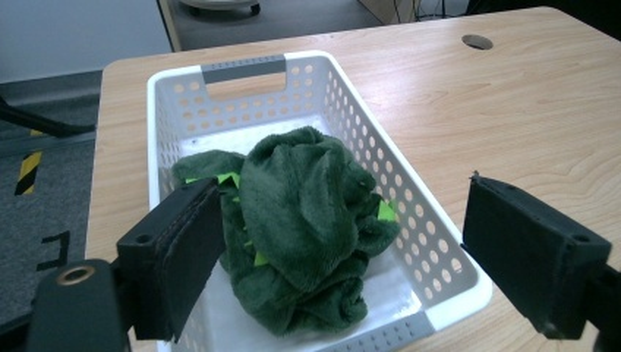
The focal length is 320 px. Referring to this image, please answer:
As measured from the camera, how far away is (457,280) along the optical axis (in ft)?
0.636

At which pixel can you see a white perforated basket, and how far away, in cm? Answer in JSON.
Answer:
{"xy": [428, 213], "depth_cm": 20.9}

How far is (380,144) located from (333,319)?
130 mm

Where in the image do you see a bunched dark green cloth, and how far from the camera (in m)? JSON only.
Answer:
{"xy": [305, 220], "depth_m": 0.171}

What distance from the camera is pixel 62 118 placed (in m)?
1.196

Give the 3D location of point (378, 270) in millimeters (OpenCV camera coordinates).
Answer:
(53, 74, 250)

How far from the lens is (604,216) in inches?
11.77

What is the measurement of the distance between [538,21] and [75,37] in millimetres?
1439

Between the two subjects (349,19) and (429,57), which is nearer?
(429,57)

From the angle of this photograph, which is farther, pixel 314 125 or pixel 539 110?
pixel 539 110

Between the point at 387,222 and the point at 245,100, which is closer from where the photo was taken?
the point at 387,222

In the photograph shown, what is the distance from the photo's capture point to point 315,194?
7.09 inches

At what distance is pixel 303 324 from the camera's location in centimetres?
20.4

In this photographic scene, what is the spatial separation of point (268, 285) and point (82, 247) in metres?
0.944

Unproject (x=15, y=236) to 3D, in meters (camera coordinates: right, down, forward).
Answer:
(-0.834, 0.171, 0.891)

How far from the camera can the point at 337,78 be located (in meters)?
0.302

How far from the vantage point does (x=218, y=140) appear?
13.06 inches

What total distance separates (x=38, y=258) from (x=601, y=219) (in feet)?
3.832

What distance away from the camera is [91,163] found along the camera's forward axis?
3.488ft
